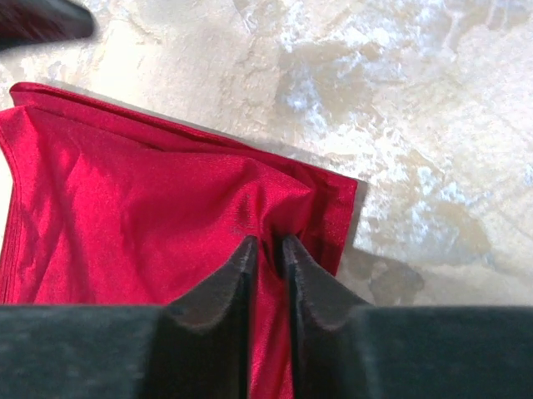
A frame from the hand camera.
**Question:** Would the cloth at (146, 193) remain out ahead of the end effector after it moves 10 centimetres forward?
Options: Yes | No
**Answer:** No

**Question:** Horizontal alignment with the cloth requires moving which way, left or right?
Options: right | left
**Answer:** left

